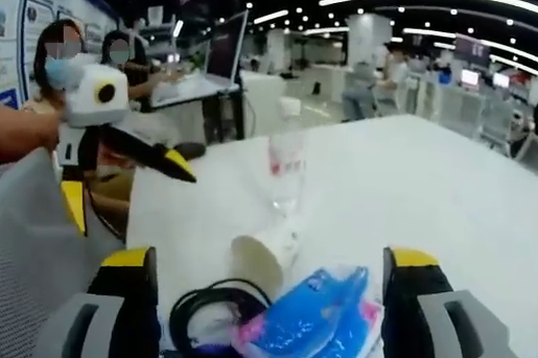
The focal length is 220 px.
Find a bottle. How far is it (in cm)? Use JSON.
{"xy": [285, 144], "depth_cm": 31.6}
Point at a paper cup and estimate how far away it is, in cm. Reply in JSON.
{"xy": [264, 256], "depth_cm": 21.0}
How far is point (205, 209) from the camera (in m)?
0.360
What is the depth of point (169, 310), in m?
0.185
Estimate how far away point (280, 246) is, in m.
0.214
